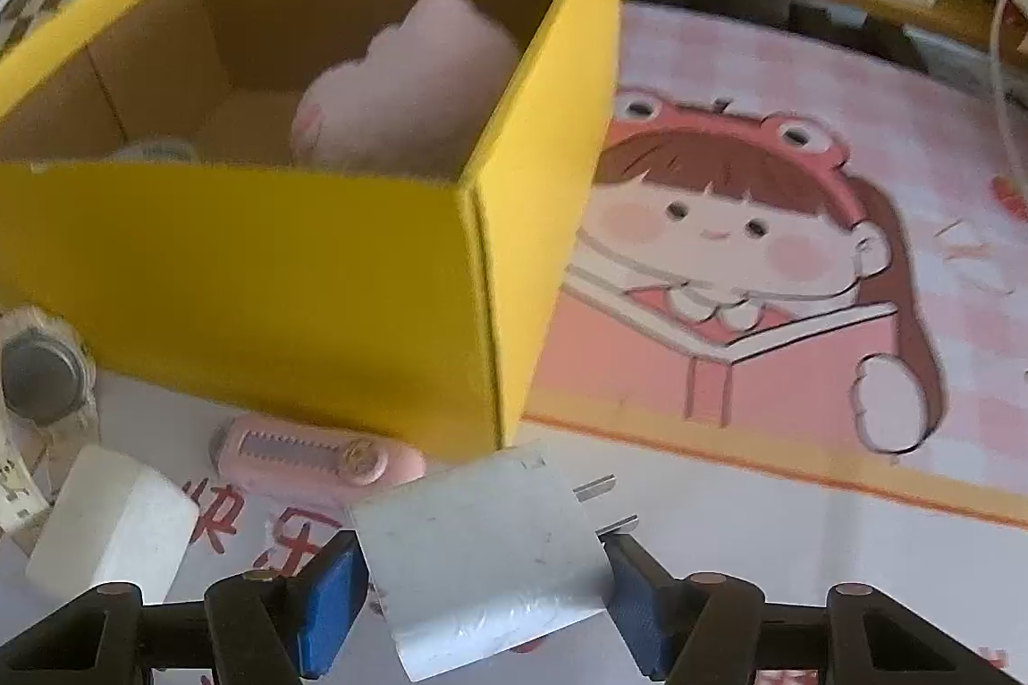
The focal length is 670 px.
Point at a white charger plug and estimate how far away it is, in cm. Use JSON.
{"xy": [486, 562], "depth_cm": 12.3}
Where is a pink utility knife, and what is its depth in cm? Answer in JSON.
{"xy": [316, 460], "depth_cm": 20.6}
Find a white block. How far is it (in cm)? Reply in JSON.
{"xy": [111, 536], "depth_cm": 16.9}
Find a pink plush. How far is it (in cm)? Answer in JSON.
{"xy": [406, 80], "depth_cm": 24.2}
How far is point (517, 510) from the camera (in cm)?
12.9
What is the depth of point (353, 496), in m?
0.198
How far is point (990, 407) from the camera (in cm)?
21.2
